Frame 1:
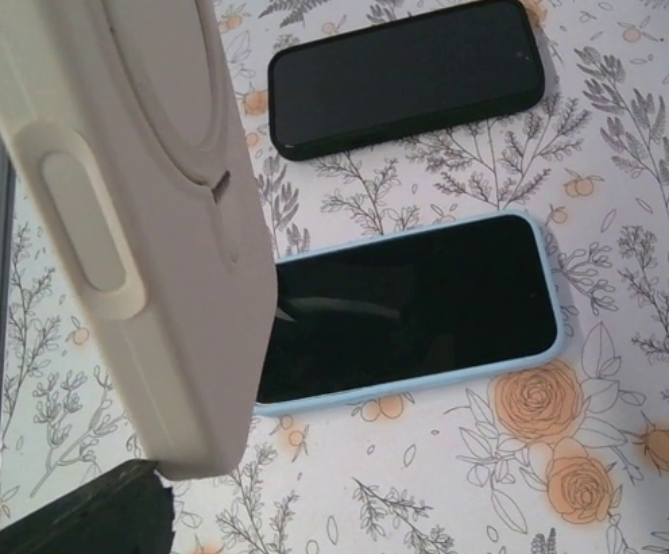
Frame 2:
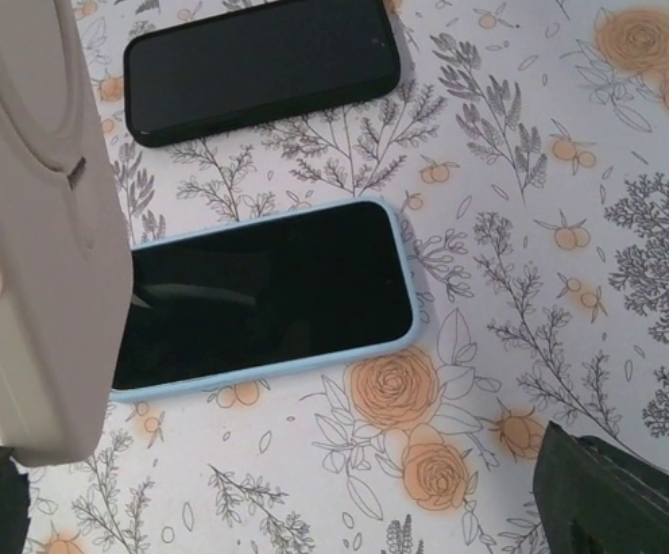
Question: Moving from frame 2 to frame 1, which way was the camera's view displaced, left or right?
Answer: Left.

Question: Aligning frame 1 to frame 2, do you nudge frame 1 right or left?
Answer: Left.

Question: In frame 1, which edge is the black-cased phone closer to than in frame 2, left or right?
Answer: Right.

